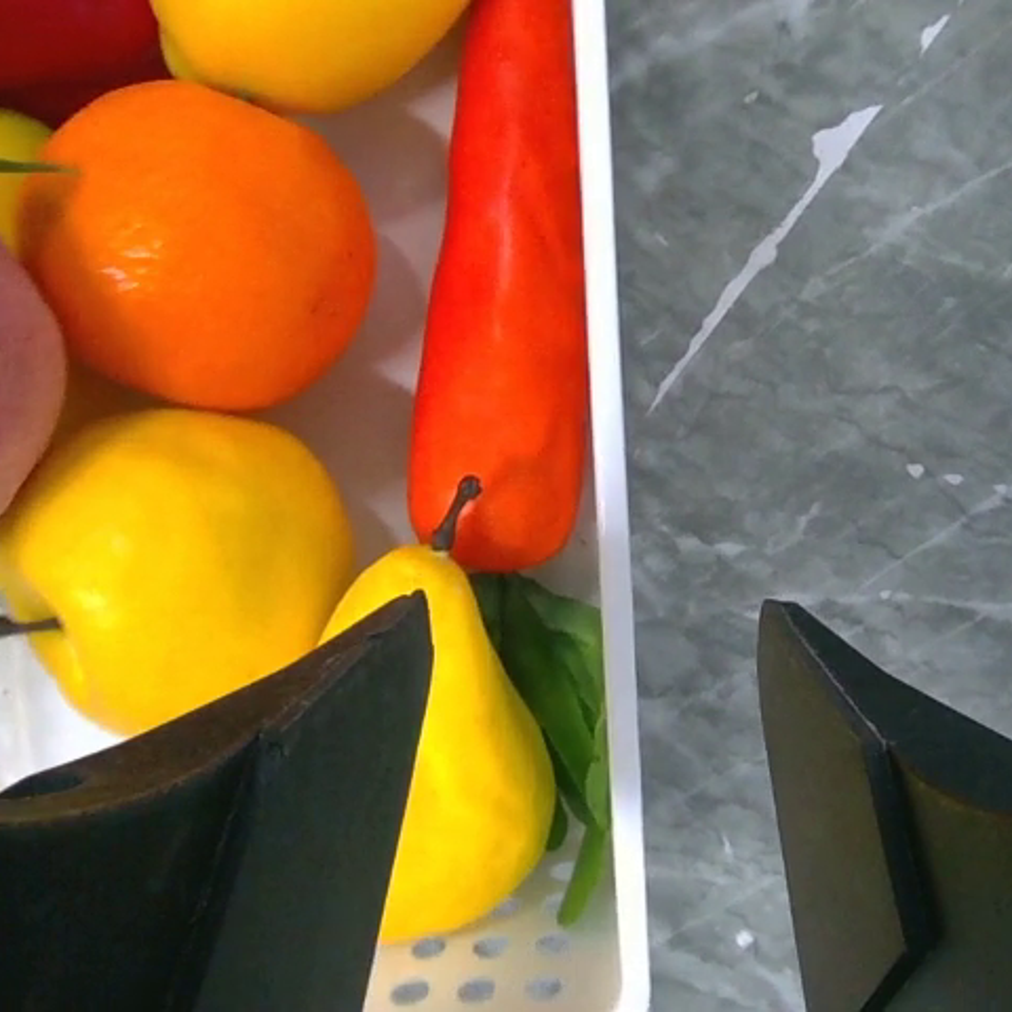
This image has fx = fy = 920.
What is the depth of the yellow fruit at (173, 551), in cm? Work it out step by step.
Actual size ≈ 7.4 cm
Edges: (20, 621), (329, 481)
Size in the image = √((329 − 20)² + (621 − 481)²) = 339 px
Depth = focal length × actual size ÷ size in the image = 920 × 7.4 ÷ 339 = 20.1 cm
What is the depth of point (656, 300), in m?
0.25
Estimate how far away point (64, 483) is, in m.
0.18
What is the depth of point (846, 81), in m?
0.24
